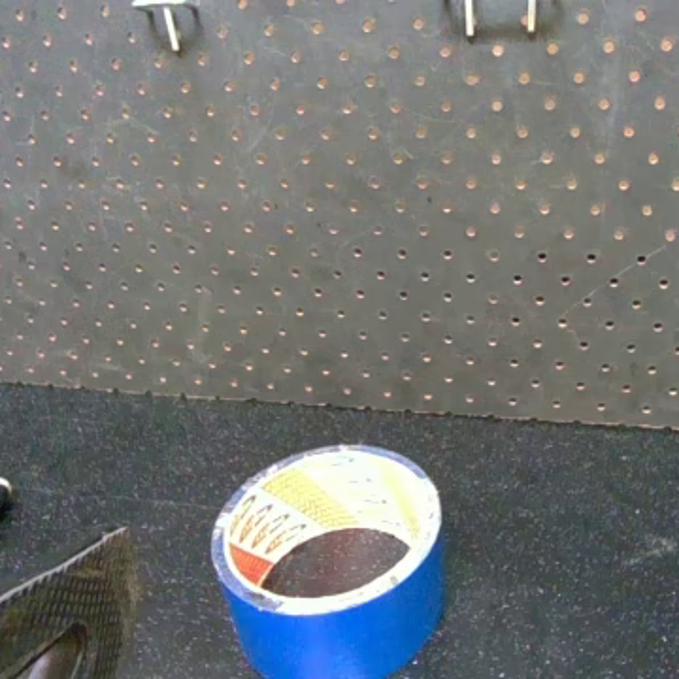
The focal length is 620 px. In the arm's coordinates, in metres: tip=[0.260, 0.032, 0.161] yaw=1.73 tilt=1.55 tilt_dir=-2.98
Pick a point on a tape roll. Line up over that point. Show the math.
Tape roll: at (325, 538)
Going straight down, the gripper lands: below the image
Error right in the image ~ -0.055 m
Error up in the image ~ 0.144 m
Image right, in the arm's axes = (cos(yaw), sin(yaw)) = (cos(1.73), sin(1.73)) = (-0.159, 0.987)
Image up, in the arm's axes = (-sin(yaw), cos(yaw)) = (-0.987, -0.159)
Move = error right * image right + error up * image up = -0.055 * (-0.159, 0.987) + 0.144 * (-0.987, -0.159) = (-0.133, -0.077) m
Goal = tip + move = (0.260, 0.032) + (-0.133, -0.077) = (0.127, -0.045) m
Distance to move = sqrt((-0.133)**2 + (-0.077)**2) = 0.154 m
Lined up before the move (within 0.02 m)? 0.154 >= 0.02, so no
